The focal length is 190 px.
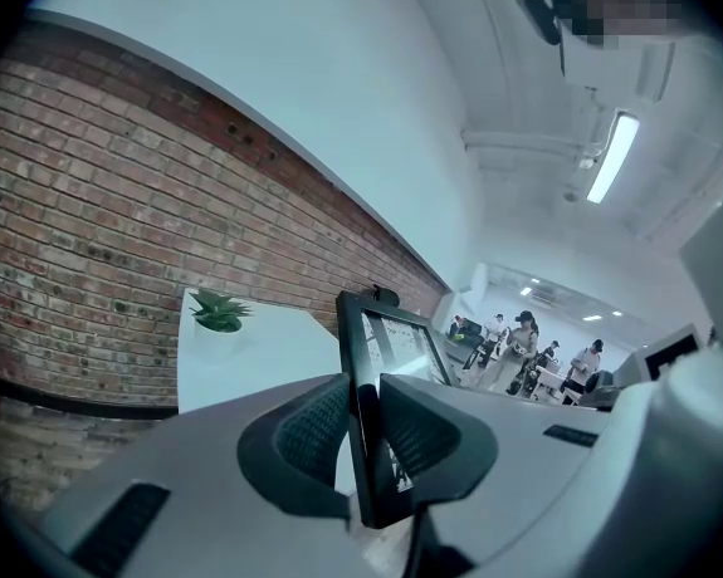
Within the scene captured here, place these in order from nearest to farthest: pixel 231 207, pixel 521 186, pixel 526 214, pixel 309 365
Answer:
pixel 309 365 → pixel 231 207 → pixel 521 186 → pixel 526 214

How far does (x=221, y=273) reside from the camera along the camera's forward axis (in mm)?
698

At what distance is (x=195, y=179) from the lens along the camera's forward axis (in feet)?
1.64

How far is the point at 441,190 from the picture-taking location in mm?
1516

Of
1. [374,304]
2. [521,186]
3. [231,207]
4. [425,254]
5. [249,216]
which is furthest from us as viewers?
[521,186]

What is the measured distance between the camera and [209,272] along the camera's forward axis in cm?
65.7

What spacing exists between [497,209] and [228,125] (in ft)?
12.05

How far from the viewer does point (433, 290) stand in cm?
252.8

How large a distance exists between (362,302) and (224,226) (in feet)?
2.58

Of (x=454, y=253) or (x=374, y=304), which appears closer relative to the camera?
(x=374, y=304)

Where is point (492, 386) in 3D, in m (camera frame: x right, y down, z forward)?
(1.827, 1.388, 2.224)

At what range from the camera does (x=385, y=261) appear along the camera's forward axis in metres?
1.50

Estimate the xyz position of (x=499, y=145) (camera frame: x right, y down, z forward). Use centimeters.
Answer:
(136.6, -140.5, 134.2)

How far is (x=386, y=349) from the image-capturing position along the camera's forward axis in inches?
5.29

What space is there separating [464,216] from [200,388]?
2719mm

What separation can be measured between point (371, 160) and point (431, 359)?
3.379 feet

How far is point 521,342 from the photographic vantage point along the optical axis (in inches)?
80.77

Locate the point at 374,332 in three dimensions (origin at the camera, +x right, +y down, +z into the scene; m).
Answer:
(0.009, 0.032, 0.138)

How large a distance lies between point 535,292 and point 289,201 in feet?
21.14

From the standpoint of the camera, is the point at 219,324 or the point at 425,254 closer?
the point at 219,324

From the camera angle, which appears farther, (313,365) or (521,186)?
(521,186)

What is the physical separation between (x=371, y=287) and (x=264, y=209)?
95.8 centimetres

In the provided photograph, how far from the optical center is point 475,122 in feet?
4.71
